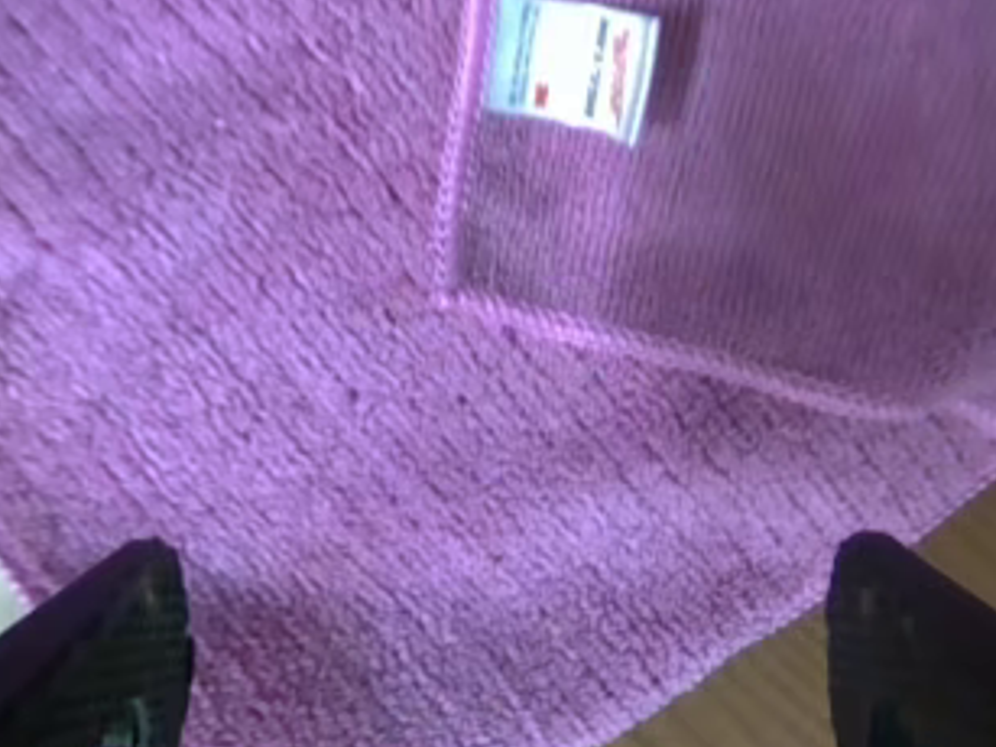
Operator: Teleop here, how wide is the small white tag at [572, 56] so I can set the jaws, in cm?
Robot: 2.8 centimetres or so.
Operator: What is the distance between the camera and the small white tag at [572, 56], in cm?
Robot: 18.9 centimetres from the camera.
